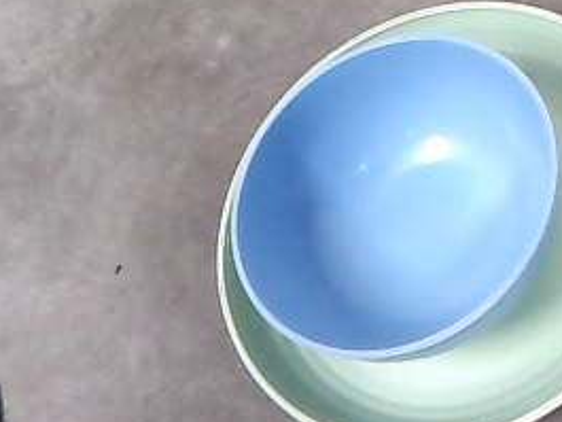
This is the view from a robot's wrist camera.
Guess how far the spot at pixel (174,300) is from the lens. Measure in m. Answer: 0.464 m
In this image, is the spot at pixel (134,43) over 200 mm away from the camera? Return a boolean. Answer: True
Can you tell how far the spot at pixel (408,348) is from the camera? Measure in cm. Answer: 32.7 cm
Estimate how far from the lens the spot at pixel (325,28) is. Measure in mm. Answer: 486 mm
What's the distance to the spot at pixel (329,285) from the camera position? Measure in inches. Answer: 15.7 in
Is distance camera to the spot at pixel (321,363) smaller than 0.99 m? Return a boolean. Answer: True
